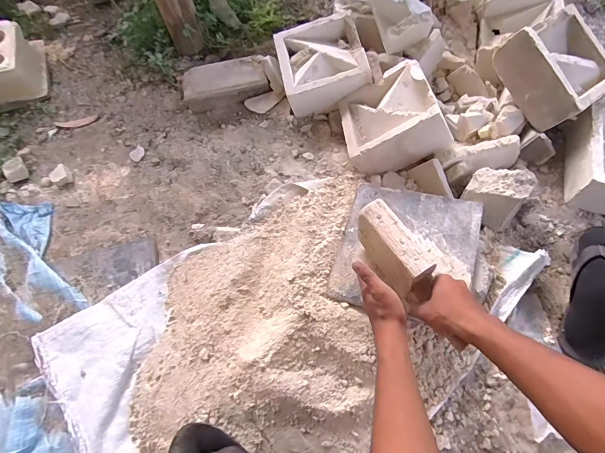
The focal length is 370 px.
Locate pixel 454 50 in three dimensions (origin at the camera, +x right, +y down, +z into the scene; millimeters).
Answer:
(401, -461, 932)

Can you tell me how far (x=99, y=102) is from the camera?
106.9 cm

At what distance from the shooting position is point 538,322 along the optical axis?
0.626 m

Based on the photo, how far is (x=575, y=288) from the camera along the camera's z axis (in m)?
0.626

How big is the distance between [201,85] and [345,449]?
0.849 metres

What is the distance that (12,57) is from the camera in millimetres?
1069

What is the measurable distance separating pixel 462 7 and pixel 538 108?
43.3 cm

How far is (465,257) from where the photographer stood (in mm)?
634

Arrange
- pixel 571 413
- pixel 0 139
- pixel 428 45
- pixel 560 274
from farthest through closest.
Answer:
1. pixel 0 139
2. pixel 428 45
3. pixel 560 274
4. pixel 571 413

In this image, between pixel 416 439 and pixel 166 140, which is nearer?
pixel 416 439

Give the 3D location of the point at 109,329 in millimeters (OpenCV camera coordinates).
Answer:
(-363, 197, 736)

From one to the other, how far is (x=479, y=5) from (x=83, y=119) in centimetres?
110.6

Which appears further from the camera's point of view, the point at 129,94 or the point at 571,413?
the point at 129,94

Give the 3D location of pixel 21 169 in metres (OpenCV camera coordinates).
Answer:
(-0.676, -0.137, 0.960)

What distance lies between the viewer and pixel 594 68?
0.729 m

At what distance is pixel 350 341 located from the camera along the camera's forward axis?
0.618 m

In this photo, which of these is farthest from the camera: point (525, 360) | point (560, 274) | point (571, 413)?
point (560, 274)

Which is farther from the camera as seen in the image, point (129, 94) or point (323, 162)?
point (129, 94)

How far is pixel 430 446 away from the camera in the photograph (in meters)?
0.354

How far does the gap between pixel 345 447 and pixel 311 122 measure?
2.281ft

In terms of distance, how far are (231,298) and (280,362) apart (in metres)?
0.152

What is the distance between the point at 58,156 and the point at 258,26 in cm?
61.2

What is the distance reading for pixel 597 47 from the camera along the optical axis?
2.382 ft
